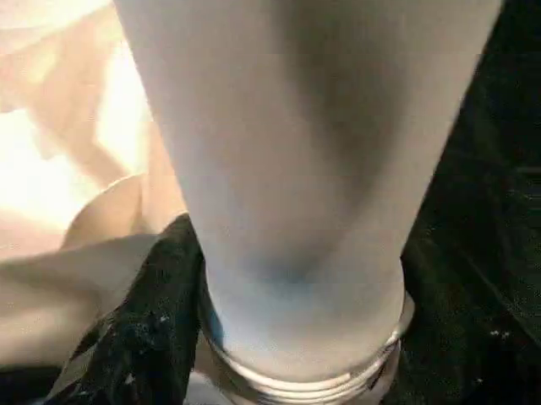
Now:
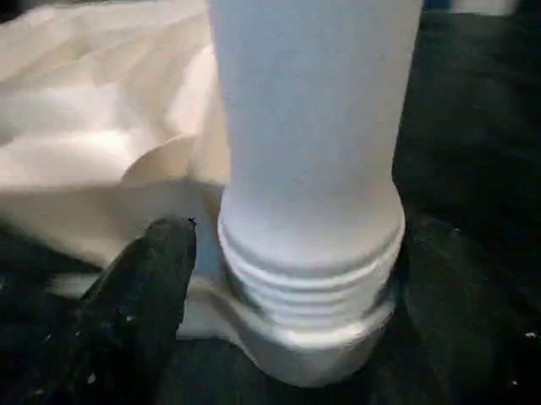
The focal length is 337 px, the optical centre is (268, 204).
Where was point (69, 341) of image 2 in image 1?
on the gripper
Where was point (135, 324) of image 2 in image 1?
on the gripper
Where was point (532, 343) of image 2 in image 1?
on the gripper
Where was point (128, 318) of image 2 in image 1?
on the gripper
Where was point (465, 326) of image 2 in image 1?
on the gripper
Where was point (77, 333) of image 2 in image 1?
on the gripper
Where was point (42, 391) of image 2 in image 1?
on the gripper
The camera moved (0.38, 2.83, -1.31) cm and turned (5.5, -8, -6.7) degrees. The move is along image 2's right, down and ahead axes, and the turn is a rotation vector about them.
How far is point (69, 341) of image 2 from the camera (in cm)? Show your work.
Match in image 1: it moves with the camera, so can't triangulate
Estimated depth: about 5.5 cm
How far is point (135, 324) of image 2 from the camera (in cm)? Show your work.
Match in image 1: it moves with the camera, so can't triangulate
Estimated depth: about 6.6 cm
